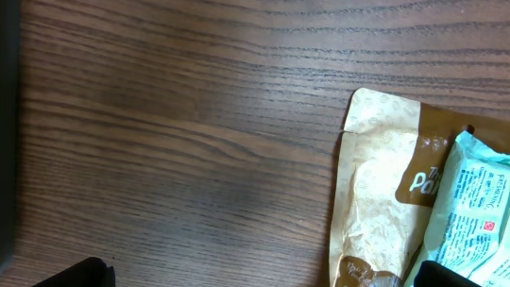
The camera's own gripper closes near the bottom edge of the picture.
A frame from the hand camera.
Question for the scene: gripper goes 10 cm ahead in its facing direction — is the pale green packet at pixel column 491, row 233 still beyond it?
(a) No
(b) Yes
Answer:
a
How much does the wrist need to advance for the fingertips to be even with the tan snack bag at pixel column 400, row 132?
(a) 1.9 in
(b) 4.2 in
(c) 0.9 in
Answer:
b
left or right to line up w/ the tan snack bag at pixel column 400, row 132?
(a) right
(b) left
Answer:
a
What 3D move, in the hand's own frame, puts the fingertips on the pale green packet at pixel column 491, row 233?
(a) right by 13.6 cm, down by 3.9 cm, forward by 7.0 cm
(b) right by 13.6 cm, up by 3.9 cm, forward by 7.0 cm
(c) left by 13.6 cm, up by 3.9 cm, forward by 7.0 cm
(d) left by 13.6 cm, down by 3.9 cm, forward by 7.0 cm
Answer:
a
